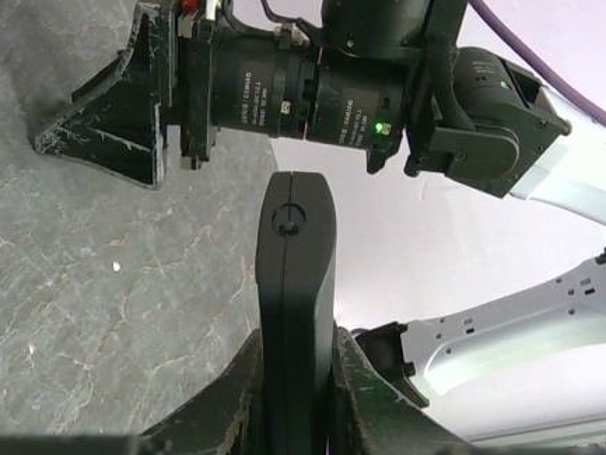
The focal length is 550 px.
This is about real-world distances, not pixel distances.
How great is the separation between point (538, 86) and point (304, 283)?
30.0 cm

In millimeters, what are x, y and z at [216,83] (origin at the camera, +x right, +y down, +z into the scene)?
(-47, -77, 303)

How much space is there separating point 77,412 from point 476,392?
67.9cm

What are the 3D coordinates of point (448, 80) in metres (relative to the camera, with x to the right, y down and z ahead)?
(0.077, -0.078, 0.296)

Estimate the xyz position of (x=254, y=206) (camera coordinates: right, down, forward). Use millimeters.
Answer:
(-59, -24, 671)

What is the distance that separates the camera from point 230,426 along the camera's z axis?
82mm

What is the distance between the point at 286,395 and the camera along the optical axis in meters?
0.101

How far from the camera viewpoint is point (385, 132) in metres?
0.316

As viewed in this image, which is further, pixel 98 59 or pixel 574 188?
pixel 98 59

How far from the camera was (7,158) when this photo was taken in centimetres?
30.5

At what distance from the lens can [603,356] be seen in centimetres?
78.0

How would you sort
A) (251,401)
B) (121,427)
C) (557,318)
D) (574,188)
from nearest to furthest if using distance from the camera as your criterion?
(251,401), (121,427), (574,188), (557,318)

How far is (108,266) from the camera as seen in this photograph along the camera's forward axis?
0.362 meters

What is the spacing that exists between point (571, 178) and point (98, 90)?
0.931 ft

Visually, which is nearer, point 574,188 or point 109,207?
point 574,188

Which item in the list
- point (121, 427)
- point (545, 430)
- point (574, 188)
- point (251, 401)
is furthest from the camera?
point (545, 430)

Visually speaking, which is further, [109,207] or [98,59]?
[98,59]

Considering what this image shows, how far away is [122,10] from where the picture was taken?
486mm

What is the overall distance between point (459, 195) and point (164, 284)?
0.514 meters

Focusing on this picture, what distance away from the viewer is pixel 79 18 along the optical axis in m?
0.416

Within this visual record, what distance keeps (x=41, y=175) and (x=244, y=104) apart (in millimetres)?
128

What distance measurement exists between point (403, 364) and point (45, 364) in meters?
0.322

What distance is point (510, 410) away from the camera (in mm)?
822
